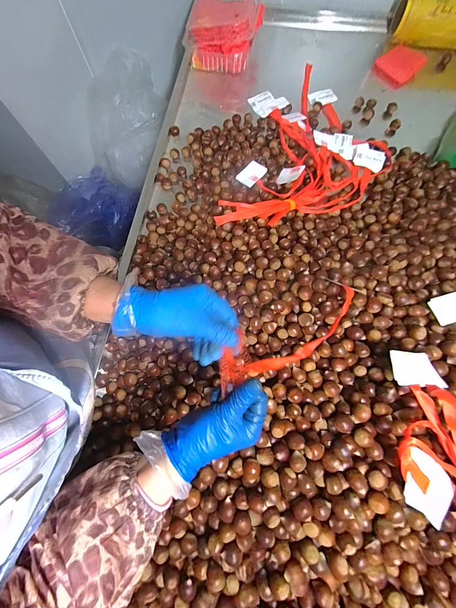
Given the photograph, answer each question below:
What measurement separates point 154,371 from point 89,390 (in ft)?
0.36

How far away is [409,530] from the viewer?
0.37m

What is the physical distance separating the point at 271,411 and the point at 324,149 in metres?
0.55

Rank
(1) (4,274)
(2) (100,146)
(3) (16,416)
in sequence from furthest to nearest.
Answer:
(2) (100,146), (1) (4,274), (3) (16,416)

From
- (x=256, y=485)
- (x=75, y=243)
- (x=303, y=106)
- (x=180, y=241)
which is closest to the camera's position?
(x=75, y=243)

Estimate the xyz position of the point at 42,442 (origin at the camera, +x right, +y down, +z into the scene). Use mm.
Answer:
(-140, 102, 204)

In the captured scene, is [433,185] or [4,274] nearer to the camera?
[4,274]

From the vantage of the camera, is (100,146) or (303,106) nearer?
(303,106)

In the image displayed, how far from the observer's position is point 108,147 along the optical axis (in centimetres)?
100.0

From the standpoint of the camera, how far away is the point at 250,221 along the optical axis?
0.54 metres

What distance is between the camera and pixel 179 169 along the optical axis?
0.61 m

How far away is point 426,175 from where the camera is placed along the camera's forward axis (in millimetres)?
569

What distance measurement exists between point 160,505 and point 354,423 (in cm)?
26.6

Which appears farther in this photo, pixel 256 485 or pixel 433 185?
pixel 433 185

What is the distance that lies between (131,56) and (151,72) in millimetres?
82

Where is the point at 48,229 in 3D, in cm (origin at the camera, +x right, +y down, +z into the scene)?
(-20.2, -8.5, 29.3)

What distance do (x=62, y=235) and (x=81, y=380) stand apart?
205mm

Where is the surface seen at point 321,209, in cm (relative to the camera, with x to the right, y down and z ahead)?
(19.1, -19.8, 57.3)

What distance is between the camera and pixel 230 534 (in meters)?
0.36

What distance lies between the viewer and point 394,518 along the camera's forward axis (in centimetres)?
35.6

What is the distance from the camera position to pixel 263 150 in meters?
0.61

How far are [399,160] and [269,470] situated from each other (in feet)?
2.17

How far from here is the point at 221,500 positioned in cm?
37.4
